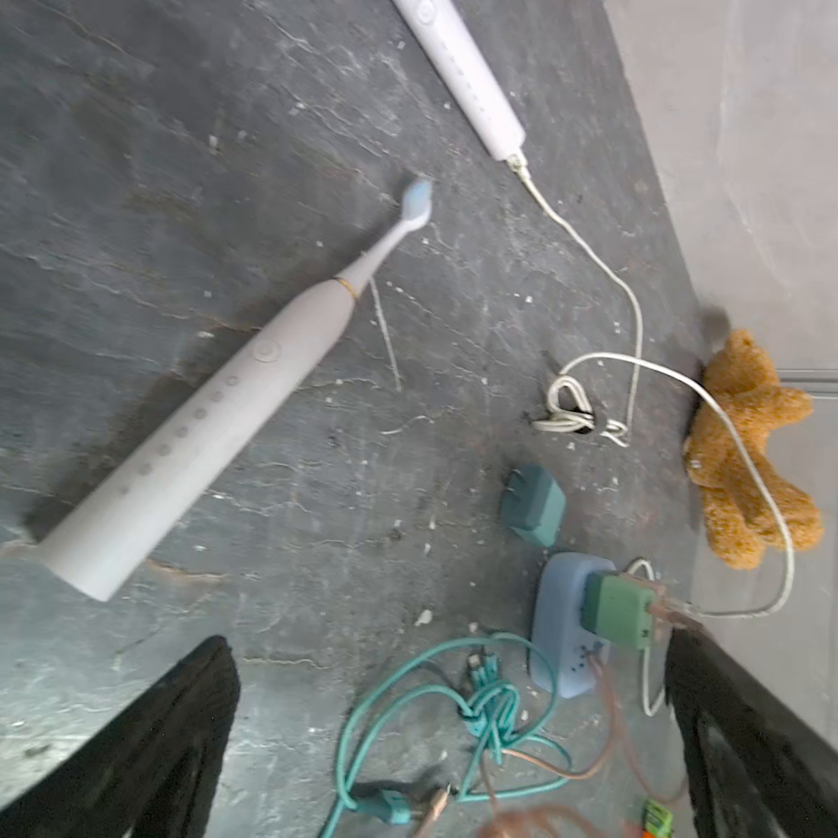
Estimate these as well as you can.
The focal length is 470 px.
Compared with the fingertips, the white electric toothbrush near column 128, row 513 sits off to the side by 4 inches left.
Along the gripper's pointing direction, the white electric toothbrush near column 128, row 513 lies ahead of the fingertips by 2 inches.
